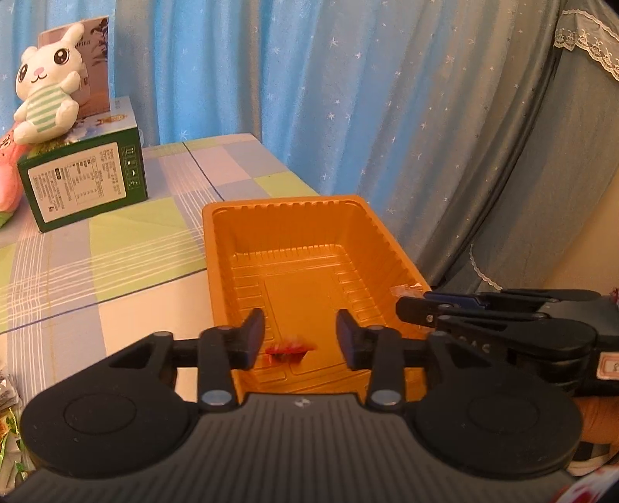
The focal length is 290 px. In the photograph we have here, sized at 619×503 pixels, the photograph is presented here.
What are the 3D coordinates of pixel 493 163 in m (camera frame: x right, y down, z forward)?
(0.782, -0.329, 0.959)

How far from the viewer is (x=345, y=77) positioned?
666mm

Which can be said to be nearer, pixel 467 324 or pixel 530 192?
pixel 467 324

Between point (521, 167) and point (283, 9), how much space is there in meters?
0.980

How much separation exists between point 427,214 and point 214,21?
38.48 inches

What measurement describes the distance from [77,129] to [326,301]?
17.82 inches

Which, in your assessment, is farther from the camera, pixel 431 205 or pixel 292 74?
pixel 431 205

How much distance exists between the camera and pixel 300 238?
0.388 meters

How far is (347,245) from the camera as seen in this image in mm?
401

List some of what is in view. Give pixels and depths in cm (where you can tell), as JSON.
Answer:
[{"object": "white bunny plush", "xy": [48, 83]}, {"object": "orange plastic tray", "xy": [223, 279], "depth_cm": 26.5}, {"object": "green box", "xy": [83, 176], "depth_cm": 32.7}, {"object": "small red-wrapped snack", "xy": [288, 350], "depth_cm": 26.5}]

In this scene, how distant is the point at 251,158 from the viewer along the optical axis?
57.6 cm

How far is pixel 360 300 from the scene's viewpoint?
1.129 ft

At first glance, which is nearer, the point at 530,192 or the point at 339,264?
the point at 339,264

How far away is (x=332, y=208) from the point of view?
0.381 meters

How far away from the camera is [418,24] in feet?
1.980

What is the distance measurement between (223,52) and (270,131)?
0.863 feet

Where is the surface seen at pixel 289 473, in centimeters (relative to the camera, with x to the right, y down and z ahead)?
(-0.2, 4.0, 3.9)

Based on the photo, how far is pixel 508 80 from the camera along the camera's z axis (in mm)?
740
